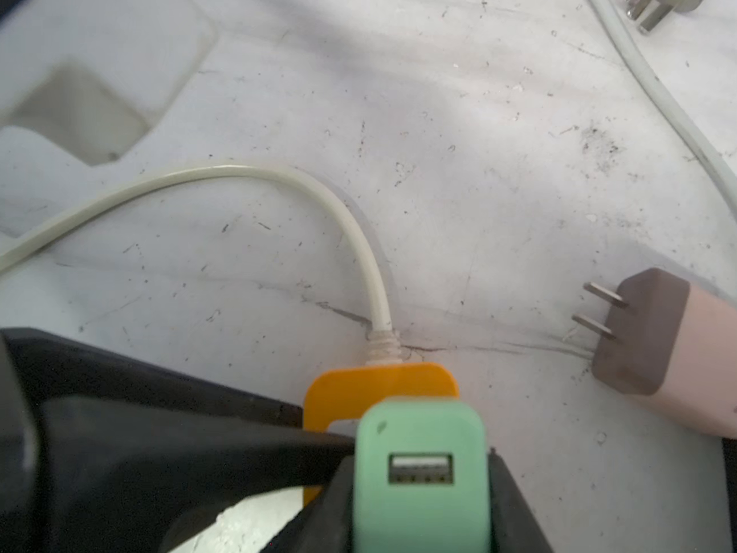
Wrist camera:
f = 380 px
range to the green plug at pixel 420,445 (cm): 8
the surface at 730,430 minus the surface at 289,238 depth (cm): -6
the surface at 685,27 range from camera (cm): 17
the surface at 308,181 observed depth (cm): 17
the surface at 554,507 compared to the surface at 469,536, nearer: surface at 469,536
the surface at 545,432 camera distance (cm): 14
